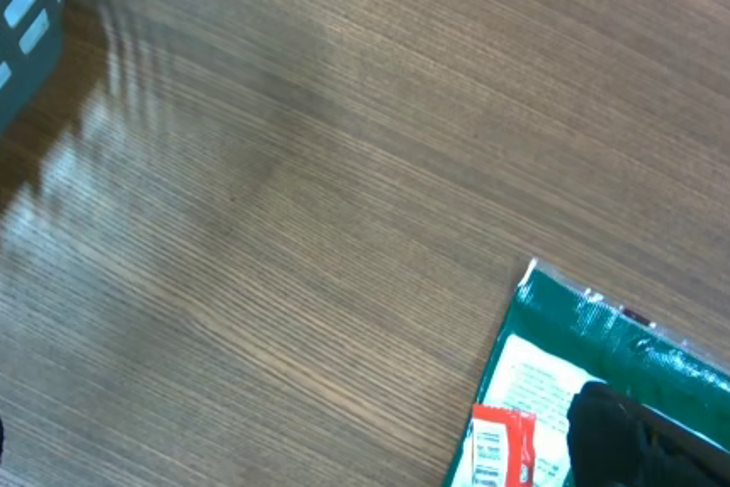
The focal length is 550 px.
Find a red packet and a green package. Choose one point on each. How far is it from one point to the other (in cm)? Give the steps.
Red packet: at (503, 426), depth: about 27.7 cm
Green package: at (576, 340), depth: about 29.3 cm
Offset in the image plane: about 6.1 cm
Depth offset = 29.3 - 27.7 = 1.6 cm
Total distance = sqrt(offset in the image plane^2 + depth offset^2) = sqrt(6.1^2 + 1.6^2) = 6.3 cm
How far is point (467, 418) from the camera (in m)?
0.280
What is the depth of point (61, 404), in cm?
26.2
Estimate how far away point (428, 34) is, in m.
0.339
